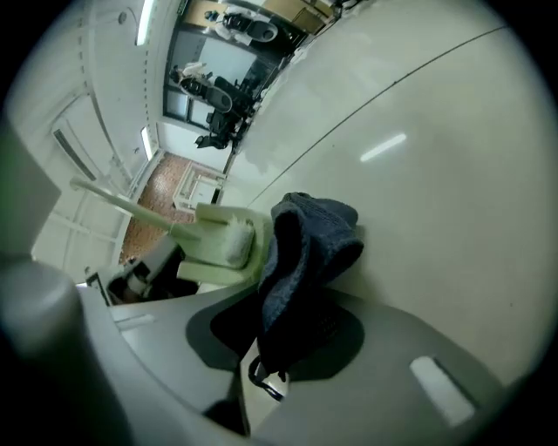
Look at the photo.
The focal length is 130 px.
Operator: How far is point (x=238, y=124) to point (x=368, y=196) in m? Digits only.
Robot: 4.31
Operator: Need to know the nearer one: point (x=218, y=120) or point (x=238, y=124).
Robot: point (x=218, y=120)
Operator: Give me the range from the camera to point (x=368, y=196). Give it in m. Digits only.
Robot: 0.08
Operator: distance camera point (x=381, y=246)
Give it in m. Digits only.
Robot: 0.07
Operator: How far away from the viewer does point (x=235, y=143) sit in m? Digits only.
Robot: 3.00
Operator: What is the distance between the camera and point (x=179, y=145) in m? Digits only.
Robot: 3.58
Operator: Tell me how far into the scene point (x=187, y=117) sits, measured from the camera. Give it in m. Digits only.
Robot: 2.86
